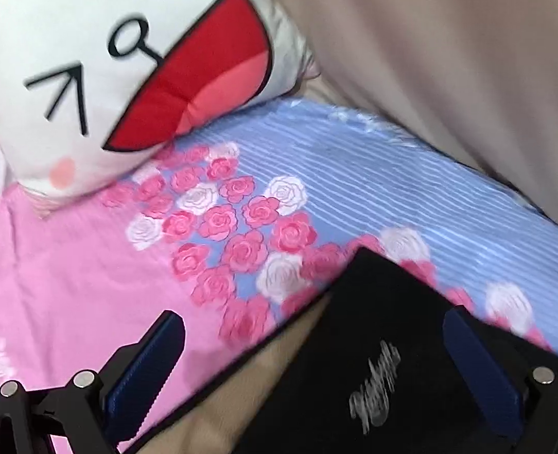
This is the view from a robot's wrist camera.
the spot at pixel 547,45 depth value: 103 mm
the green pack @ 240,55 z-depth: no green pack in this image
depth to the floral sheet @ 73,284: 235 mm
the spot at pixel 251,435 to the spot at pixel 48,115 straight line: 299 mm
